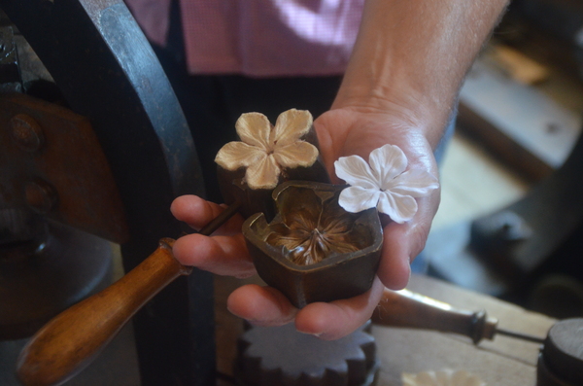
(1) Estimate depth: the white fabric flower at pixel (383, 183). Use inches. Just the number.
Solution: 19.1
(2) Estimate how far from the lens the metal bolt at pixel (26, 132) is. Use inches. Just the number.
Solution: 19.8
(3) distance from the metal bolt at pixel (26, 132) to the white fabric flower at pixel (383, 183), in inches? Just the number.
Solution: 9.1
